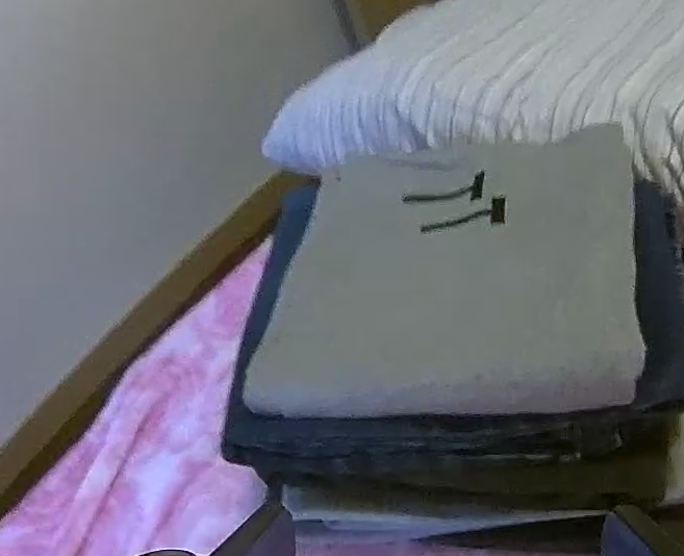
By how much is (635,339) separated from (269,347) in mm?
217

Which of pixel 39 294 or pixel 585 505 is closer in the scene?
pixel 585 505

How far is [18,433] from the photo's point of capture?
144.9cm

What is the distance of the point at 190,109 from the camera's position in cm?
154.2

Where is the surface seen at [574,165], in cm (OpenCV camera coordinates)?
(15.5, -7.8, 50.8)

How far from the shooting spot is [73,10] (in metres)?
1.304

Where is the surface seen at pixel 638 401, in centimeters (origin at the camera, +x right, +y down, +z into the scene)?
(15.6, 6.5, 38.7)

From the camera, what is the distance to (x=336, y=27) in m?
1.727

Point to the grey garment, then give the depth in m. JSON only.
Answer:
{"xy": [452, 293], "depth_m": 0.457}

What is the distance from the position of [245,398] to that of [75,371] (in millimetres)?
1164

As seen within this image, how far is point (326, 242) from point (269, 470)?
160 mm

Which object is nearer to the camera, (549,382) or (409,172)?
(549,382)

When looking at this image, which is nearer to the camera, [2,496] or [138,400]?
[138,400]

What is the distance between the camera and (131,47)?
1412 millimetres

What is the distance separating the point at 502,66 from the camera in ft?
2.381

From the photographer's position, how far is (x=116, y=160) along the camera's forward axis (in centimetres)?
145.9

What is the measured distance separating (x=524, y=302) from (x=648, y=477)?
4.94 inches

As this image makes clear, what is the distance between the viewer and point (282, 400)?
0.448 metres
